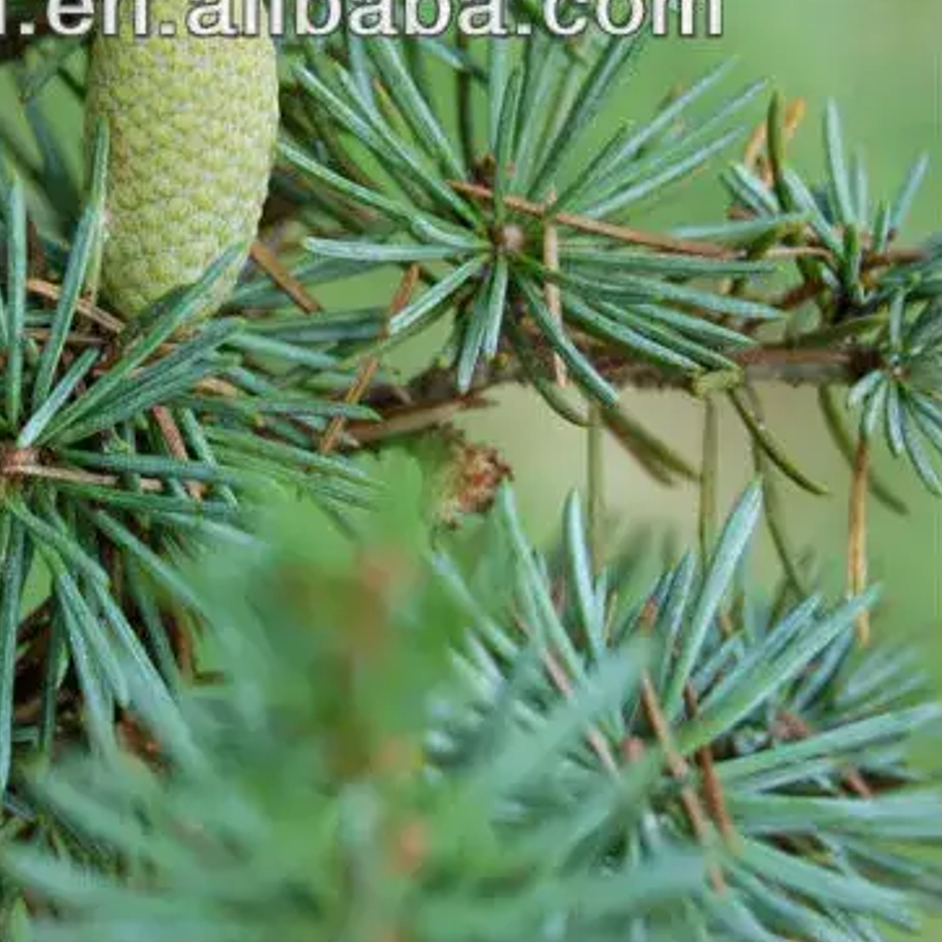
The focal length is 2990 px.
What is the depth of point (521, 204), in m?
0.35
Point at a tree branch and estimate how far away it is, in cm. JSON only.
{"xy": [628, 370], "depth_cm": 35.6}
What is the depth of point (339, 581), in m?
0.26
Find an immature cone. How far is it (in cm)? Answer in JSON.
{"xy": [183, 113], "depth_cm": 33.3}
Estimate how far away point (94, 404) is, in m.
0.33
